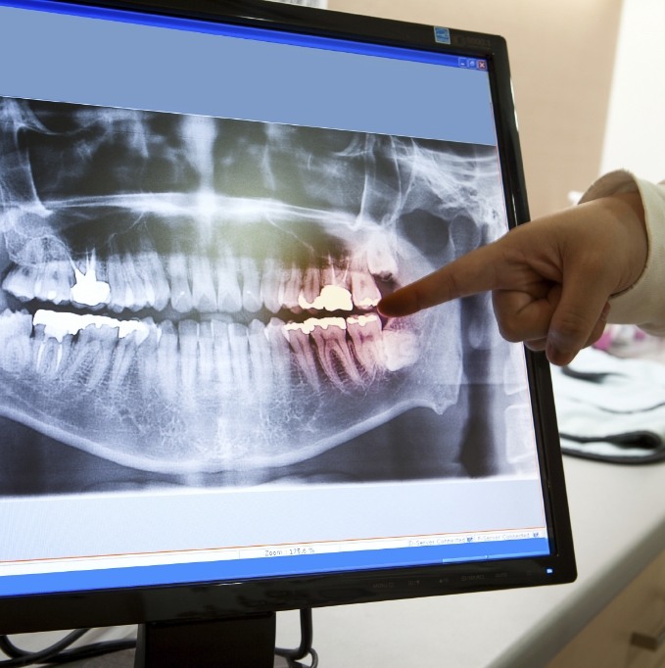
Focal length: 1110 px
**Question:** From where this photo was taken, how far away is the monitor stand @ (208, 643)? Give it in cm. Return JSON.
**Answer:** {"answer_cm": 76.3}

